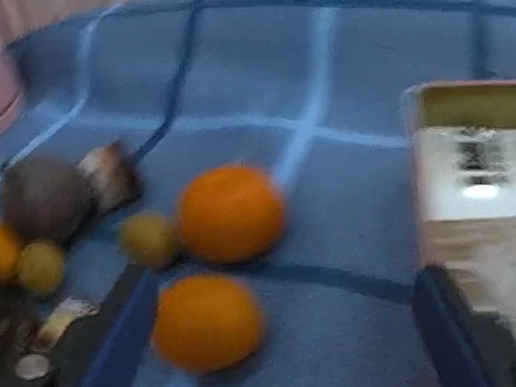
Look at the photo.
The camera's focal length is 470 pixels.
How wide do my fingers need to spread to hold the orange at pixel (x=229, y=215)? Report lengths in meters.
~0.048 m

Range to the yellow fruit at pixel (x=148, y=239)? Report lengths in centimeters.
~20.2 cm

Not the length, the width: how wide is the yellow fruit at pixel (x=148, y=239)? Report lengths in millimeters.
~29 mm

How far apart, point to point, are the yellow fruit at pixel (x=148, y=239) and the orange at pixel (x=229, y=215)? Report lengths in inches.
~1.6 in

